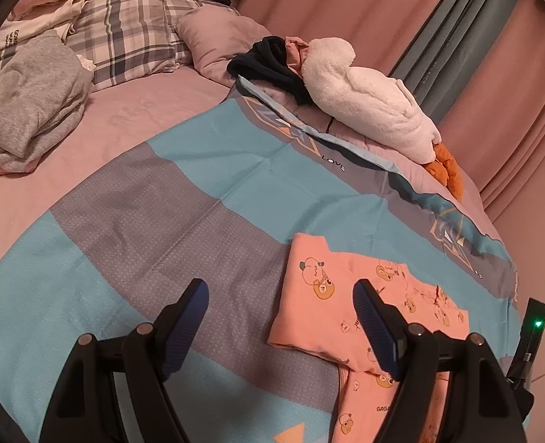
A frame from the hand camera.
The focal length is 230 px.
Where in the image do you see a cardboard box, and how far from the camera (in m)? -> No cardboard box in view, so I can't say.
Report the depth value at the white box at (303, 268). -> I can't answer that: there isn't a white box in the photo.
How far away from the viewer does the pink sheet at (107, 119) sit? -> The camera is 0.299 m from the pink sheet at (107, 119).
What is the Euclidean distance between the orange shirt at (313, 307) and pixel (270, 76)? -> Straight line: 0.571 m.
